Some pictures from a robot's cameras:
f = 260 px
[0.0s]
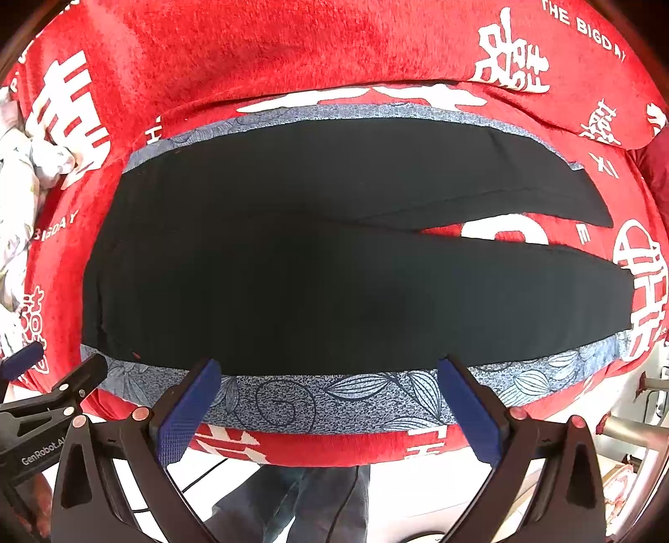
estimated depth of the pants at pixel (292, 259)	22 centimeters.
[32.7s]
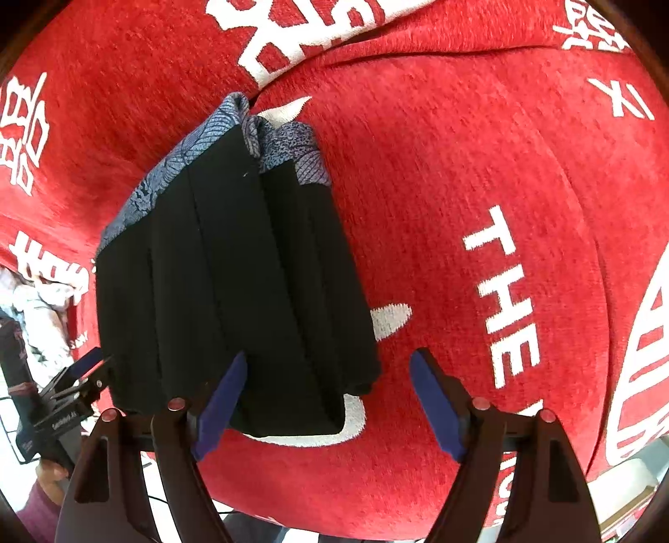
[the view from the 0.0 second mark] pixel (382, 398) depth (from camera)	19 centimeters.
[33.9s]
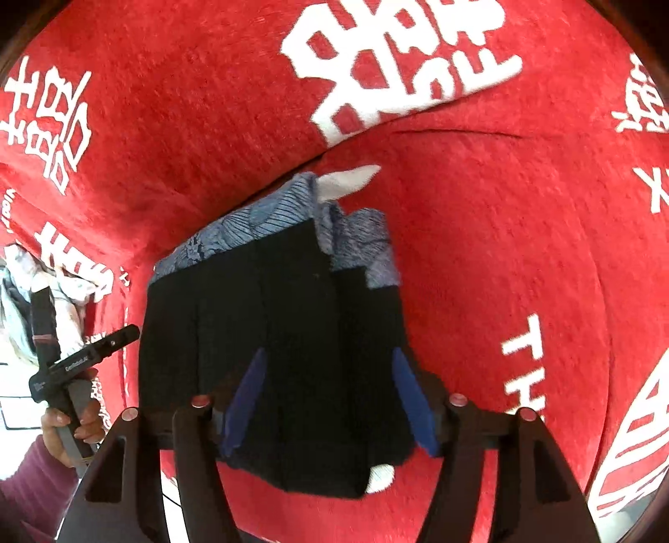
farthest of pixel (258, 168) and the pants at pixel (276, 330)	Pixel (258, 168).
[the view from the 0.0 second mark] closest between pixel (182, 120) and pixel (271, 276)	Pixel (271, 276).
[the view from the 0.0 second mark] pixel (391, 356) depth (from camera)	20 centimeters.
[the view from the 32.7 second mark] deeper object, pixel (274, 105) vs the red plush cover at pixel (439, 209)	Pixel (274, 105).
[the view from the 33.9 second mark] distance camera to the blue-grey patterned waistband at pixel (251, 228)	20 centimeters.
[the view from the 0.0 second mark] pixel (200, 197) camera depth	24 centimeters.
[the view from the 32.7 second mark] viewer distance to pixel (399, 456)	35 centimeters.
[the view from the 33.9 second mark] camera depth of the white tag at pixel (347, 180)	22 centimeters.
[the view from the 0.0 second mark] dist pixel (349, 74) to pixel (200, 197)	26 centimeters.
